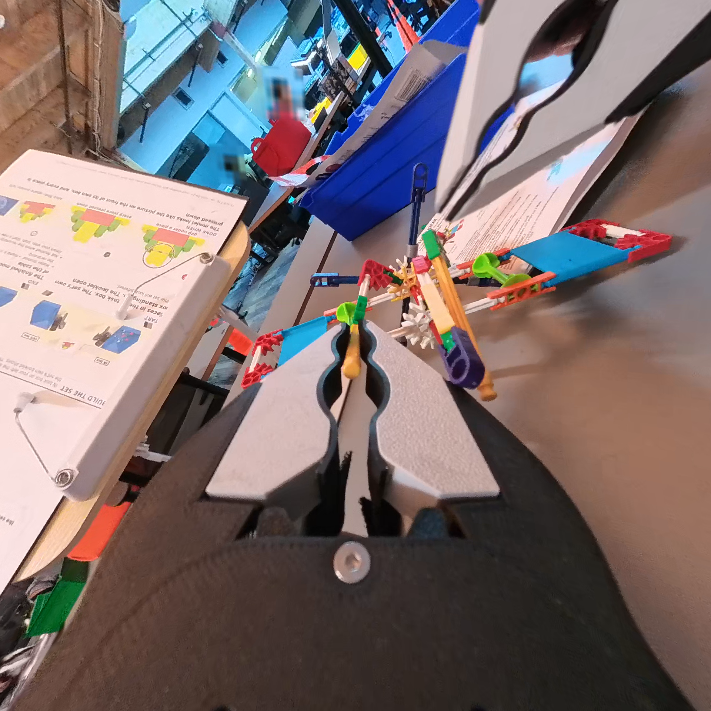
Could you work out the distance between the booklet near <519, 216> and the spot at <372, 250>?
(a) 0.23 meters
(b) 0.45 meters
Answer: a
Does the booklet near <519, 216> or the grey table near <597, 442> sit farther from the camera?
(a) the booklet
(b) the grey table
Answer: a
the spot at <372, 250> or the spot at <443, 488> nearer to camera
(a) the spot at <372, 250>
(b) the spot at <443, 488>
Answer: b
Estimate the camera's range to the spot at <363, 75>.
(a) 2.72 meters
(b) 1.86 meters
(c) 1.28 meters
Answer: a
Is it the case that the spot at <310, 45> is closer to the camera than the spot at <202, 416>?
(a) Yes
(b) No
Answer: b
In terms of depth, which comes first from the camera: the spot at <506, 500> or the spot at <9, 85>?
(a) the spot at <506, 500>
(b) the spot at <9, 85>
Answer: a
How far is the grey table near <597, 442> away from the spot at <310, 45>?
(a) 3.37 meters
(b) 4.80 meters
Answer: a
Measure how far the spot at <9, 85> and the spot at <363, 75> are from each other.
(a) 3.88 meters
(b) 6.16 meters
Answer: a
